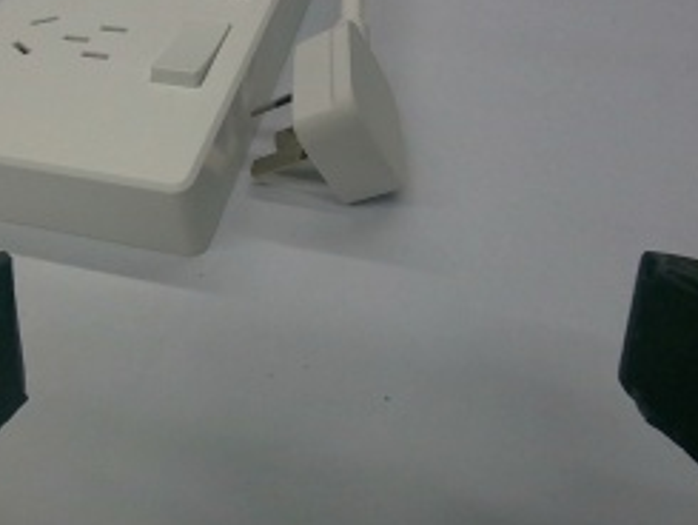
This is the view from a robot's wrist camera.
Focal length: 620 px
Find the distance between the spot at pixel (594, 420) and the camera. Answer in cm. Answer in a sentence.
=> Measured from the camera, the spot at pixel (594, 420) is 13.6 cm away.
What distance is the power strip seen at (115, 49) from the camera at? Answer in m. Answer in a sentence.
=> The distance between the lens and the power strip seen at (115, 49) is 0.164 m.
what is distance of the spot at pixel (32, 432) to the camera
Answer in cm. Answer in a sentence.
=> From where the picture was taken, the spot at pixel (32, 432) is about 12.5 cm away.
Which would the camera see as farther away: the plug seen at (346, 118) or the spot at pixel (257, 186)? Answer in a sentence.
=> Ranking the plug seen at (346, 118) and the spot at pixel (257, 186) by depth, the farther comes out as the spot at pixel (257, 186).
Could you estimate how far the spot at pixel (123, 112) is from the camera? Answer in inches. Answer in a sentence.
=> In this image, the depth of the spot at pixel (123, 112) is roughly 5.9 in.
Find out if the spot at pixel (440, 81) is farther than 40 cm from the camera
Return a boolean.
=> false
